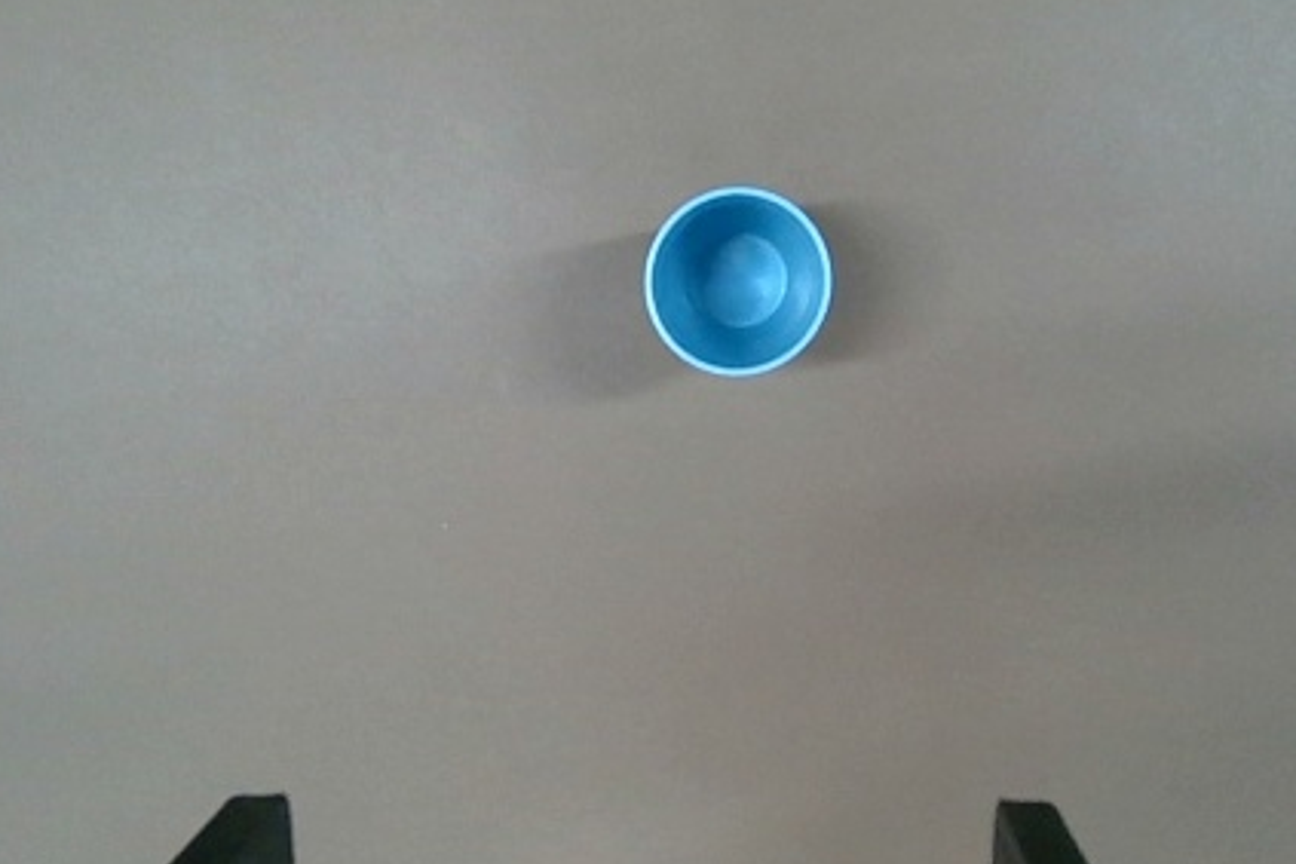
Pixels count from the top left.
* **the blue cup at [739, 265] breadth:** 8 centimeters
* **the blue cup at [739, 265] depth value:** 58 centimeters
